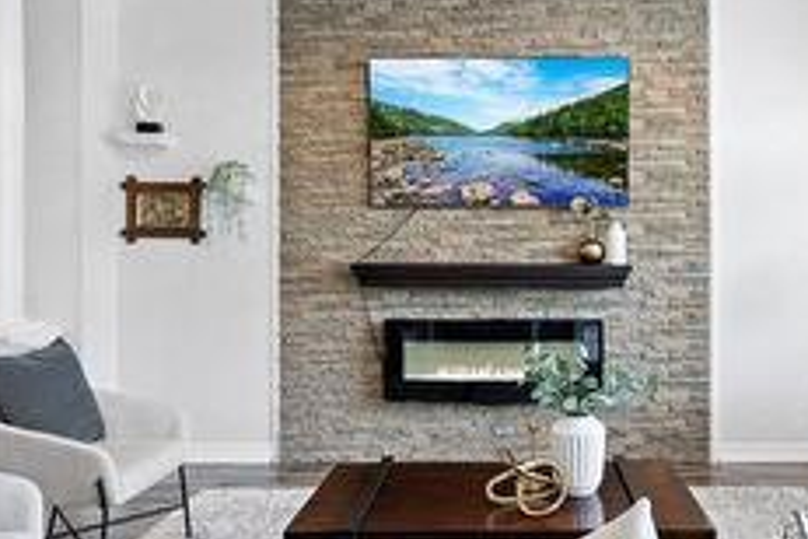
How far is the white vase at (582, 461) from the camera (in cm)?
260.0
